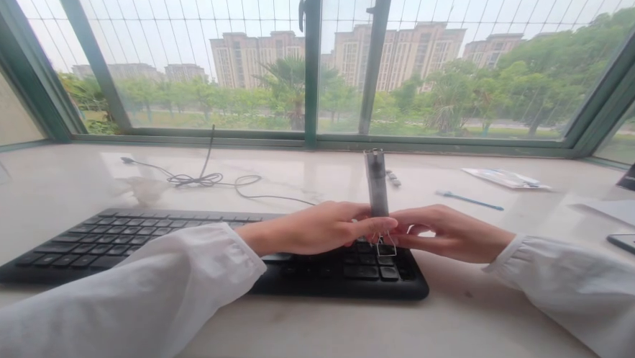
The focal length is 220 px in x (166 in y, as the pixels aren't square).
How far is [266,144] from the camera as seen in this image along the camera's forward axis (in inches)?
33.51

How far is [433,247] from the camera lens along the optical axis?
219 millimetres

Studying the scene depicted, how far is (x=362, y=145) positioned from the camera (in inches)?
32.54

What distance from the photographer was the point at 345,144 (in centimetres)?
82.6

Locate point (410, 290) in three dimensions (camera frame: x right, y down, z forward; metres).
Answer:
(0.089, 0.140, 0.205)

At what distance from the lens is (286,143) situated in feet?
2.778

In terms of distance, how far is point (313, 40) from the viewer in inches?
25.21

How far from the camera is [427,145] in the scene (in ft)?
2.743

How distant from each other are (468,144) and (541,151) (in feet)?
0.907

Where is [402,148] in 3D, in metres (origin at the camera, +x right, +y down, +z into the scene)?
(0.318, -0.149, 0.836)

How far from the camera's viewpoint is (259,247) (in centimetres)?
18.5

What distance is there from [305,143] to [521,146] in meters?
0.787

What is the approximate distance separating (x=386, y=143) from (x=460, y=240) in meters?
0.678

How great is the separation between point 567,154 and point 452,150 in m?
0.401

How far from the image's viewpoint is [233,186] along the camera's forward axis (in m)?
0.468

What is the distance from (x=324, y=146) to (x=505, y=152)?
2.211 ft

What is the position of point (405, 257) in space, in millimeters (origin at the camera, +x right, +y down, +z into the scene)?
(100, 117, 246)
